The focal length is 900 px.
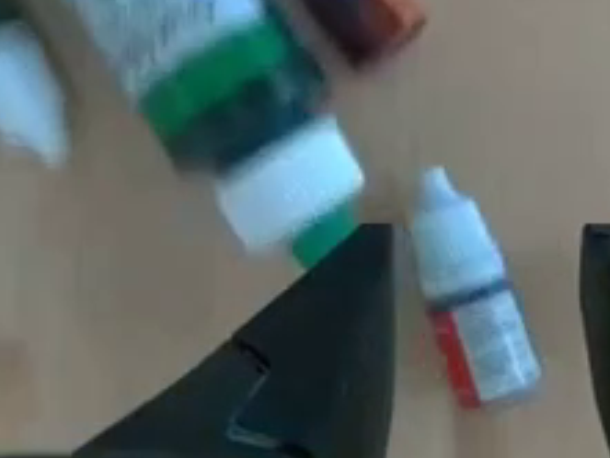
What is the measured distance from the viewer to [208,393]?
6.9cm

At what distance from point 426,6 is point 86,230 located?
0.087 metres

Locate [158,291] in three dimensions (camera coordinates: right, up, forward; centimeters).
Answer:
(-3.0, -1.2, 19.8)

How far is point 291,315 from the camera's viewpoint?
0.082 metres

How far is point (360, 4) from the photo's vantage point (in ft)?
0.580

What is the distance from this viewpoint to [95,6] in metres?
0.165

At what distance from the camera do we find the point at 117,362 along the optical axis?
19.9 cm

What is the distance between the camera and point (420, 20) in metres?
0.181

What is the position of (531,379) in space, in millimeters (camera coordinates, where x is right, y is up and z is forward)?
(45, -29, 178)

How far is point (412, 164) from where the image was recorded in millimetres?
195

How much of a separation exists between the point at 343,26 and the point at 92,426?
9.8cm

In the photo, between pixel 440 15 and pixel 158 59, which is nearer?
pixel 158 59

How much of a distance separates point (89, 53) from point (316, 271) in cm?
12.1

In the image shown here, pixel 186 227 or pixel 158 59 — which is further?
pixel 186 227

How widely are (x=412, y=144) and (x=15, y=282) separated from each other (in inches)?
3.47

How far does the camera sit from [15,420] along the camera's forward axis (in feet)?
0.655

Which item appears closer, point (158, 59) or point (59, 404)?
point (158, 59)

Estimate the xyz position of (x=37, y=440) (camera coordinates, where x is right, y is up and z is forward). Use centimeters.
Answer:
(-5.4, -4.2, 20.0)

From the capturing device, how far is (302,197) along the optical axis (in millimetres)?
166

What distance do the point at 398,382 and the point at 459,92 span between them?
0.209ft

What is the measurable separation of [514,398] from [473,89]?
66 mm
